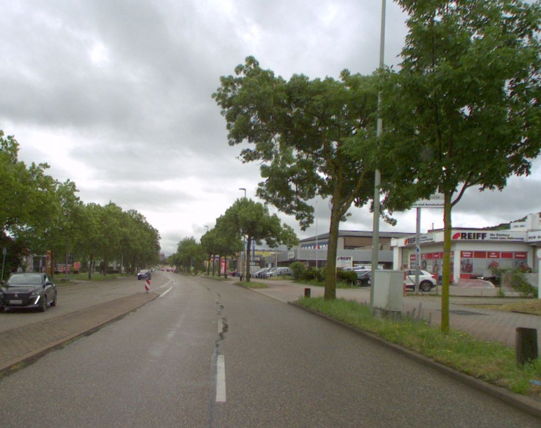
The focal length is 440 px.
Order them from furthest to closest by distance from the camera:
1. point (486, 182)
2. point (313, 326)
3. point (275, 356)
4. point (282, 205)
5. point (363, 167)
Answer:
point (282, 205) > point (313, 326) > point (363, 167) > point (486, 182) > point (275, 356)

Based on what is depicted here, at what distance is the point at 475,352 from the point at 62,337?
7391mm

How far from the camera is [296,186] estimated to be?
813 inches

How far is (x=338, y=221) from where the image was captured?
17622 millimetres

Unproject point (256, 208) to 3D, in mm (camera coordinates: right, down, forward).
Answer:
(-1660, -469, 42178)

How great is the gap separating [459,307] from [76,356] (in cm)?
1573

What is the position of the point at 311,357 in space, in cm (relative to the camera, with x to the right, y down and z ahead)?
(63, 242, 771)

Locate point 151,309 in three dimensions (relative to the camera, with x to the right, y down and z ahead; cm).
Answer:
(-447, 350, 1588)

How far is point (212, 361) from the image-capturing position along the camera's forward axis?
6994mm

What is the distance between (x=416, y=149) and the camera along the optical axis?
32.4 ft

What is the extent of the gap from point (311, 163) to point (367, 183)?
2689 millimetres

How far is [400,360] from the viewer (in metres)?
7.85

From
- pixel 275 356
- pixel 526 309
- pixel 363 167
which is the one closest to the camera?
pixel 275 356

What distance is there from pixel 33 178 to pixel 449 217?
29.2m

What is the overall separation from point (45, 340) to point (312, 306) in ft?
35.3

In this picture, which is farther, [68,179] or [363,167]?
[68,179]

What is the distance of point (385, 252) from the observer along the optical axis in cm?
6839

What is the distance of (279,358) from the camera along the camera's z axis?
762 cm

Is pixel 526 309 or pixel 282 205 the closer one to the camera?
pixel 526 309

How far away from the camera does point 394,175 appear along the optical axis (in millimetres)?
10425

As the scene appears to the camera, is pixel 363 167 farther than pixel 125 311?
No

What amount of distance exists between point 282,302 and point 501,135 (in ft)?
45.9

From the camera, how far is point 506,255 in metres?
44.0
